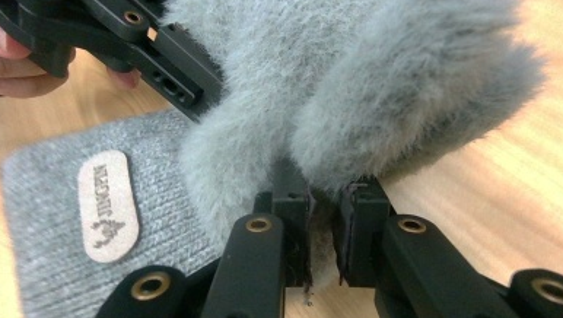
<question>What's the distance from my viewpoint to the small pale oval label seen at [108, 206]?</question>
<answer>From where the picture was taken, the small pale oval label seen at [108, 206] is about 18 centimeters away.</answer>
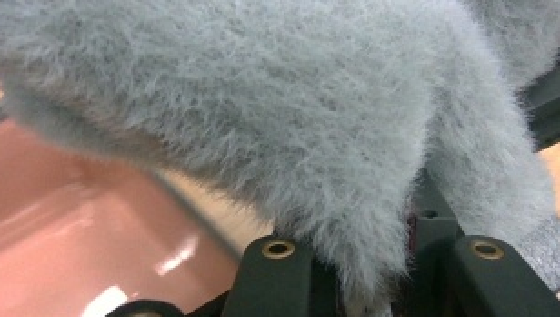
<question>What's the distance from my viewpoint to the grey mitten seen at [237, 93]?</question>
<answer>From where the picture was taken, the grey mitten seen at [237, 93] is about 8 centimeters away.</answer>
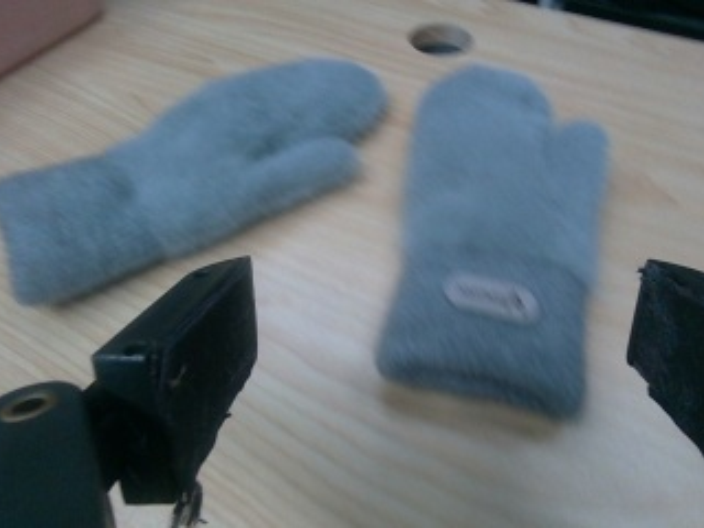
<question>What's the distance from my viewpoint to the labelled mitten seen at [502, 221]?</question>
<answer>From where the picture was taken, the labelled mitten seen at [502, 221] is about 21 centimeters away.</answer>
